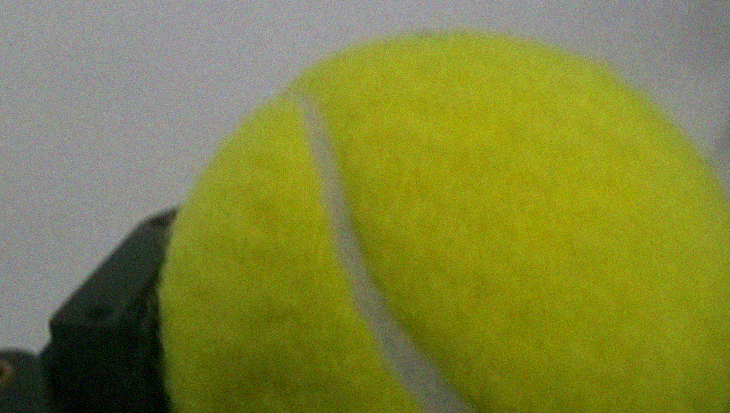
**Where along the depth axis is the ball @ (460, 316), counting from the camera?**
about 0.052 meters

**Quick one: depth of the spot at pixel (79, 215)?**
about 0.192 meters

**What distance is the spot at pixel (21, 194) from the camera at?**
about 0.189 meters

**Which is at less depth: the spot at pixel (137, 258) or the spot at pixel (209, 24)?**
the spot at pixel (137, 258)

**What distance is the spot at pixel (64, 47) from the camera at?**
about 0.208 meters

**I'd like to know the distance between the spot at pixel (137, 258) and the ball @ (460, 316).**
about 0.051 meters

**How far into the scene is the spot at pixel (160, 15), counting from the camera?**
about 0.222 meters

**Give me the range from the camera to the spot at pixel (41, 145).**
about 0.195 meters

